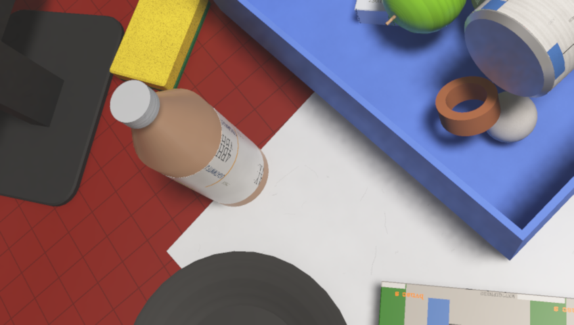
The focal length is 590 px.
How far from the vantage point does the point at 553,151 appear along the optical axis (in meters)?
0.491

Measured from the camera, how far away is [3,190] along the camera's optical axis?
2.087 ft

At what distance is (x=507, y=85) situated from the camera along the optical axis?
415 mm

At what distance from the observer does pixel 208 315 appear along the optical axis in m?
0.538

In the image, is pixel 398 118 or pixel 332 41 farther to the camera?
pixel 332 41

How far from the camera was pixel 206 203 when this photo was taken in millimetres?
575

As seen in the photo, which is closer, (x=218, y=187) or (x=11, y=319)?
(x=218, y=187)

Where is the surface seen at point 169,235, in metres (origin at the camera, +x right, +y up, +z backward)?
(-0.115, -0.072, -0.577)

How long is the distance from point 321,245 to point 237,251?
7.6 cm

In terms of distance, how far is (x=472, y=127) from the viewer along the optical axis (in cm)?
45.8

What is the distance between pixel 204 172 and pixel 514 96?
25.6 centimetres

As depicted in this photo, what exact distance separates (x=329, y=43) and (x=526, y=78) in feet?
0.751

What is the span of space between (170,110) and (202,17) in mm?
246

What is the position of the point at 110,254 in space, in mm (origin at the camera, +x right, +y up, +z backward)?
(-177, -93, -590)

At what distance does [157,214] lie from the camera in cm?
58.7

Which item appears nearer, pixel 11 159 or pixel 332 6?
pixel 332 6

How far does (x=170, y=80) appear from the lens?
60.3cm
